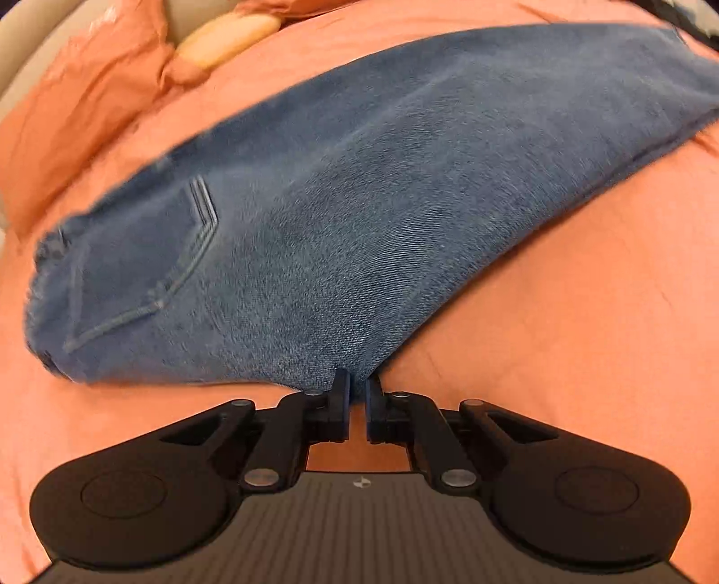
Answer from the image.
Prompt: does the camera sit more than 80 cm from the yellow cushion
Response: no

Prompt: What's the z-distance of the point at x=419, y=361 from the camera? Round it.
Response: approx. 17 cm

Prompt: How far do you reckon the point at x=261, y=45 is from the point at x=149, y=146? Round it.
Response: approx. 28 cm

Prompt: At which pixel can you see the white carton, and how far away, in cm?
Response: white carton not found

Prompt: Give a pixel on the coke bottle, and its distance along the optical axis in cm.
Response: not visible

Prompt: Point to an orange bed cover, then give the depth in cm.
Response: x=584, y=337, 14 cm

